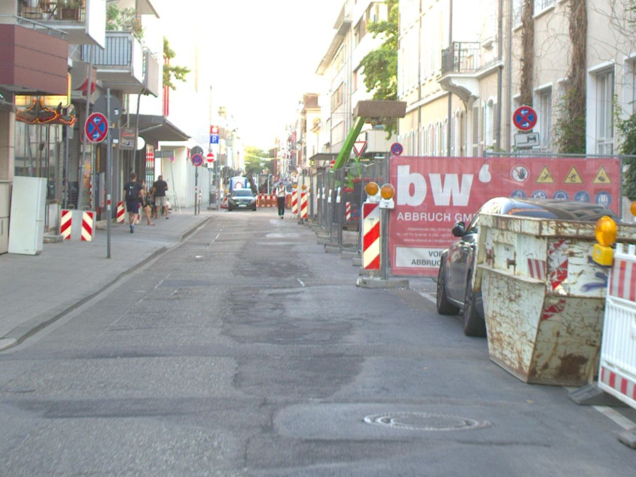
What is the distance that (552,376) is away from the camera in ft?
43.3

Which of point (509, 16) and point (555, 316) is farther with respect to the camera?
point (509, 16)

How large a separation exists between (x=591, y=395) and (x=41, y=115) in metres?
28.2

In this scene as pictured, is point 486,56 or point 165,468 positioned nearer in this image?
point 165,468

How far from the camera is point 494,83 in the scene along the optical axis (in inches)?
2099

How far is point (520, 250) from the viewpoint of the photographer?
14182 mm

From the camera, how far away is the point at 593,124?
3686 cm

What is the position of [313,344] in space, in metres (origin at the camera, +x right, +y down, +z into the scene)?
(-0.04, 0.99, 16.56)

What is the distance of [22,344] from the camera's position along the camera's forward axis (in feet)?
54.4

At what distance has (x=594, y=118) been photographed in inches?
1450

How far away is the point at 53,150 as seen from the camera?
39494 millimetres

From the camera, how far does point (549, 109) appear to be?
136ft

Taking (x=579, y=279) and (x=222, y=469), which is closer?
(x=222, y=469)

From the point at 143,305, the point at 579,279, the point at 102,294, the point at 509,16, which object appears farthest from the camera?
the point at 509,16

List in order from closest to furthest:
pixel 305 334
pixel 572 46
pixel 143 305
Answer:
pixel 305 334
pixel 143 305
pixel 572 46

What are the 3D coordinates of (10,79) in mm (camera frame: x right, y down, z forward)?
(-5377, -2758, 30580)

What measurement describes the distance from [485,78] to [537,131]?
1206 cm

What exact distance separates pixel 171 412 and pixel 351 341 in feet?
18.4

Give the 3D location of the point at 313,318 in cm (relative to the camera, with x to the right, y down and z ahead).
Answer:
(-5, 87, 1939)

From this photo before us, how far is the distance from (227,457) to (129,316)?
11.0 metres

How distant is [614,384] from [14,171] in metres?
22.9

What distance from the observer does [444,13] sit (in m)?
69.9

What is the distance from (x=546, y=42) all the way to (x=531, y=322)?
30821 mm
